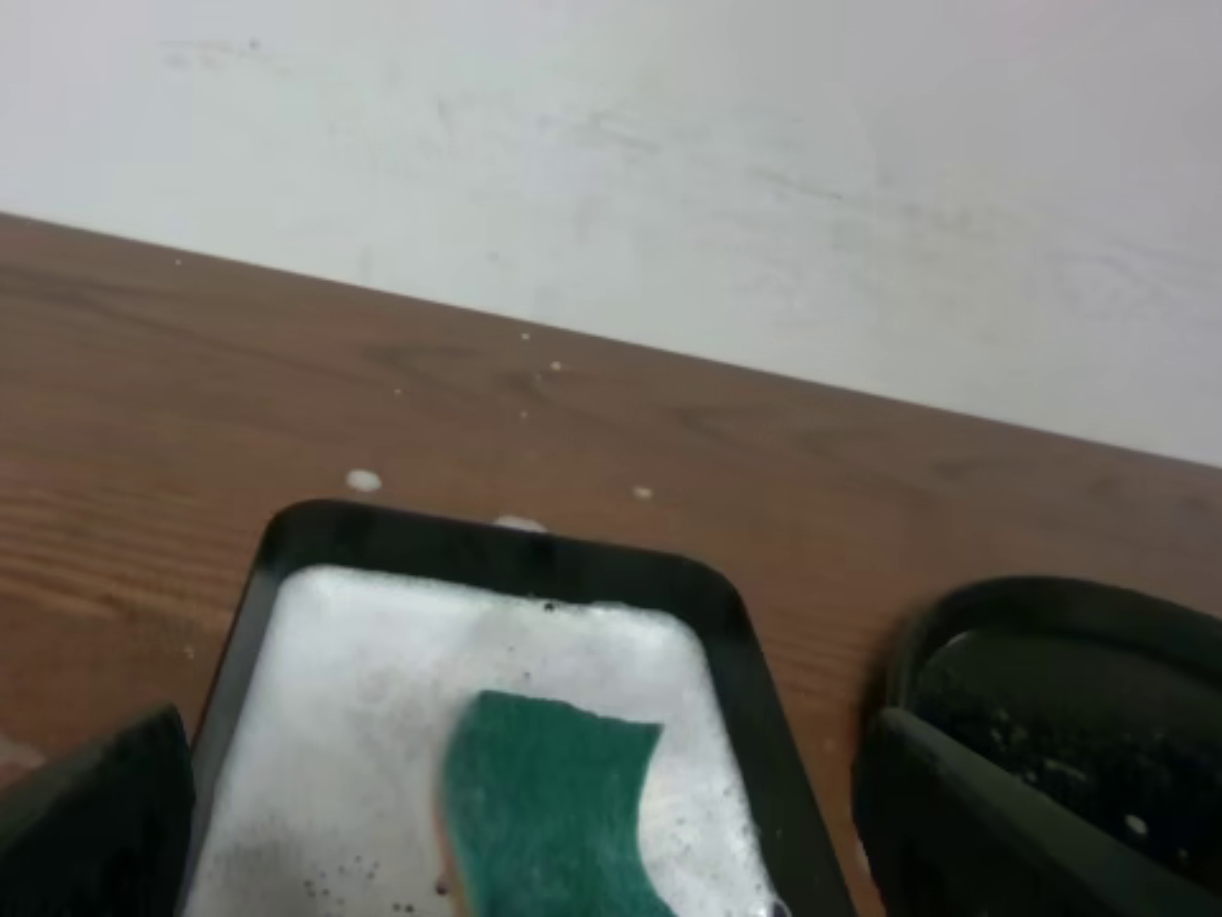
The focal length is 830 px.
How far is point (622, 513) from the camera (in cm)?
43.2
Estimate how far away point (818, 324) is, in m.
0.608
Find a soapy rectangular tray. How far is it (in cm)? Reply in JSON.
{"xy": [357, 536], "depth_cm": 33.1}
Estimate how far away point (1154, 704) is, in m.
0.394
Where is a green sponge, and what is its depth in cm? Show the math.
Pixel: (546, 767)
Edges: (441, 803), (637, 803)
Apparent span = 637 − 441 = 196 px
Physical span ≈ 6.1 cm
Distance from the camera = focal length × physical span ÷ apparent span = 830 × 6.1 ÷ 196 = 25.8 cm
